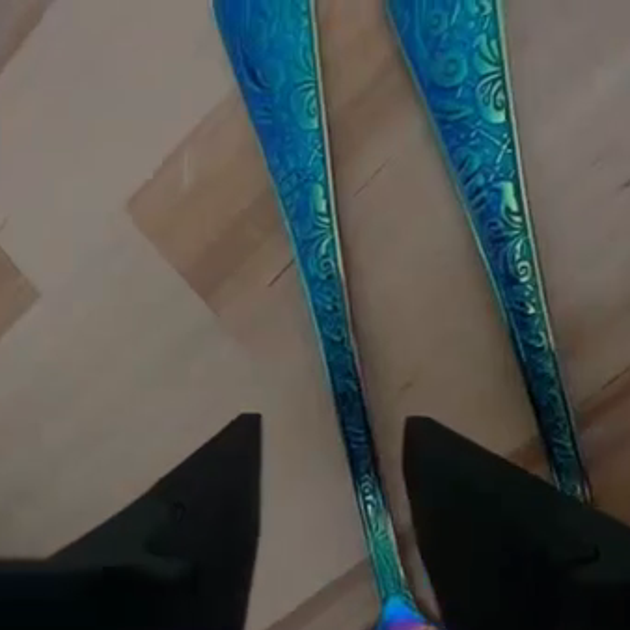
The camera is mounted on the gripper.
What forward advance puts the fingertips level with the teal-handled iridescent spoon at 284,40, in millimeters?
33
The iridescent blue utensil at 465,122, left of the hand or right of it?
right
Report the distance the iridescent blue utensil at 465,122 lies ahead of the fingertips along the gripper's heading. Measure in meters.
0.023
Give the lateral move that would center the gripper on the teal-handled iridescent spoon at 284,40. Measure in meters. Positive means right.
-0.010
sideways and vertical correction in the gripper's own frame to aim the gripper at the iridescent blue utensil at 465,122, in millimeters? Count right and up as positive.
(23, 55)
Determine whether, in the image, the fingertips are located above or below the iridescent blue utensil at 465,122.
below
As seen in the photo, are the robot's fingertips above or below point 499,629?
above
